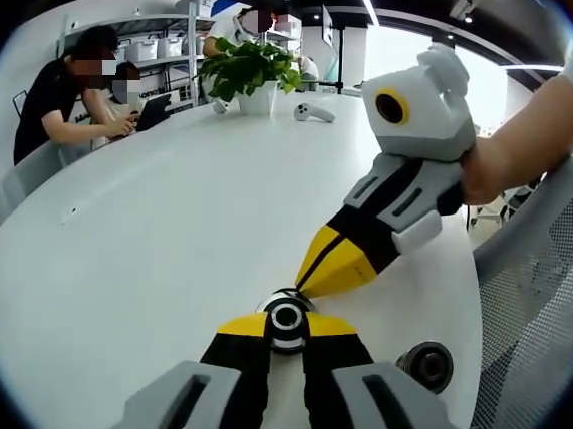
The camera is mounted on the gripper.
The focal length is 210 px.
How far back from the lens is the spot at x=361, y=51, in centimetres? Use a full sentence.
In camera coordinates, the spot at x=361, y=51 has a depth of 357.5 centimetres.
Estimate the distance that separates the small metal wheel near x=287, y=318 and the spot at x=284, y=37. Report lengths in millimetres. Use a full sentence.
The small metal wheel near x=287, y=318 and the spot at x=284, y=37 sit about 4351 millimetres from each other.
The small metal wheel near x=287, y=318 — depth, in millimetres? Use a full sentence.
The estimated depth of the small metal wheel near x=287, y=318 from the camera is 125 millimetres.
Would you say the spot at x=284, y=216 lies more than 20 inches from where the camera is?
No
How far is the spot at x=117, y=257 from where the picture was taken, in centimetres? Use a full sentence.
The camera sees the spot at x=117, y=257 at a depth of 18.2 centimetres.
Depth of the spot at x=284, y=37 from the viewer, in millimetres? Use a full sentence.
Along the camera's viewing axis, the spot at x=284, y=37 is 2922 millimetres out.
